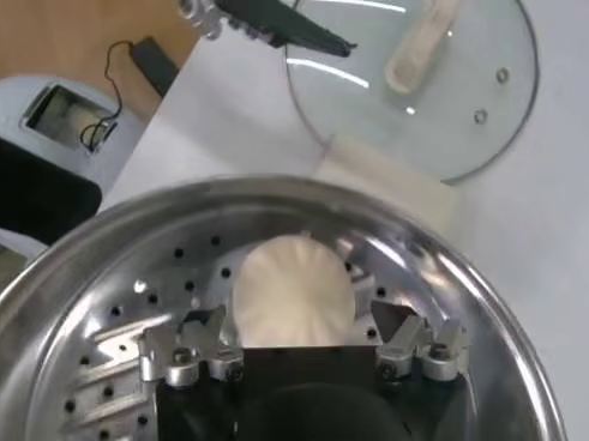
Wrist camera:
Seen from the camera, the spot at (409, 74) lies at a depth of 38.7 centimeters.
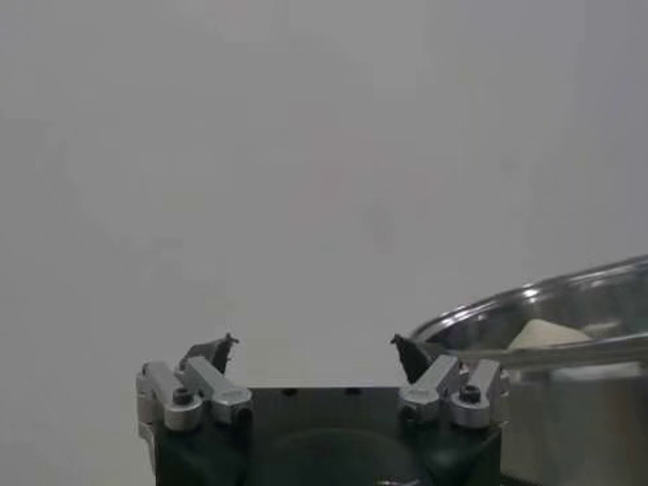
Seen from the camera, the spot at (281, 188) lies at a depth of 63.9 centimeters.
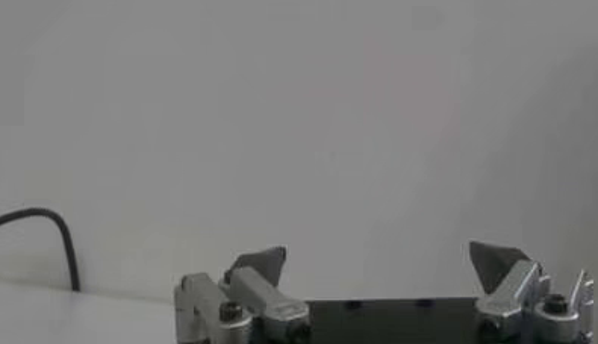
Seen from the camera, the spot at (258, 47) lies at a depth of 52.4 centimeters.
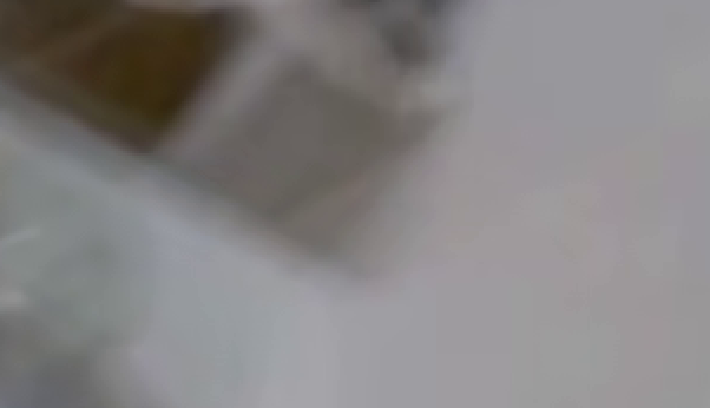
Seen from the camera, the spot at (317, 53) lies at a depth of 81.3 centimeters.
